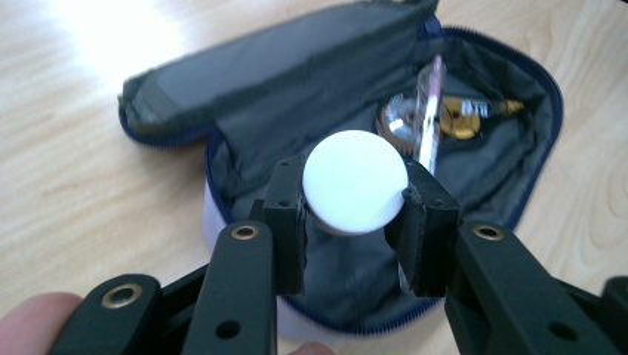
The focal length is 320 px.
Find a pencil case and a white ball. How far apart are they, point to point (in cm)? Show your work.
Pencil case: pixel (295, 85), depth ≈ 18.2 cm
White ball: pixel (354, 172), depth ≈ 9.2 cm
Offset in the image plane ≈ 5.5 cm
Depth offset = 18.2 - 9.2 = 9.0 cm
Distance = sqrt(offset in the image plane^2 + depth offset^2) = sqrt(5.5^2 + 9.0^2) = 10.5 cm
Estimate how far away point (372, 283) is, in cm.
14.4
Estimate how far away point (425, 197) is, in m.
0.082
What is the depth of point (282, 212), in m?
0.079
